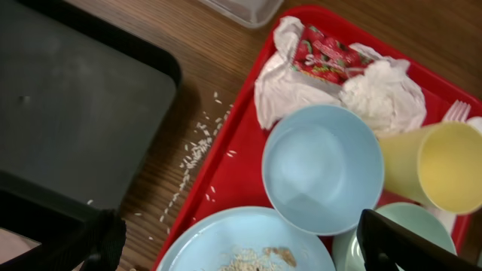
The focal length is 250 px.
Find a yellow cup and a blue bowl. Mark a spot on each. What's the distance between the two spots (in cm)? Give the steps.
Yellow cup: at (432, 155), depth ~ 25.1 cm
Blue bowl: at (324, 172), depth ~ 26.8 cm
Difference in the image plane ~ 10.9 cm
Depth difference = 26.8 - 25.1 = 1.7 cm
Straight-line distance = sqrt(difference in the image plane**2 + depth difference**2) = sqrt(10.9**2 + 1.7**2) = 11.0 cm
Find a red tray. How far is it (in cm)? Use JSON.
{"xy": [228, 173], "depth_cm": 25.6}
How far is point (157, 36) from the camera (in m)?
0.26
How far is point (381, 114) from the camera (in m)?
0.27
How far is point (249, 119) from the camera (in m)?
0.26
